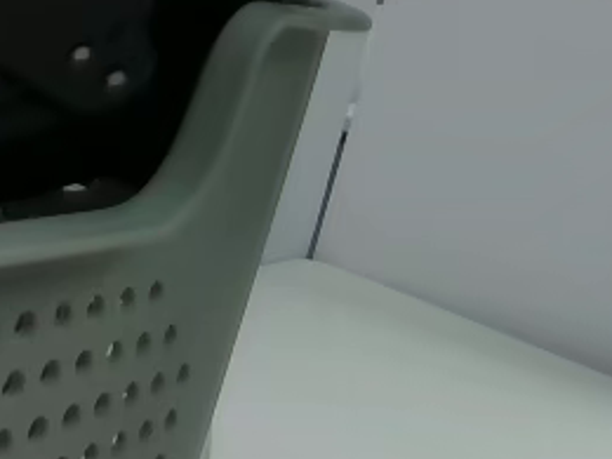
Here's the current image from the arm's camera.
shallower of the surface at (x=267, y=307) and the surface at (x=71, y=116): The surface at (x=71, y=116)
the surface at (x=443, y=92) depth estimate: 86.3 centimetres
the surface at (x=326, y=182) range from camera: 89.2 centimetres
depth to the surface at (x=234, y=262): 28.3 centimetres
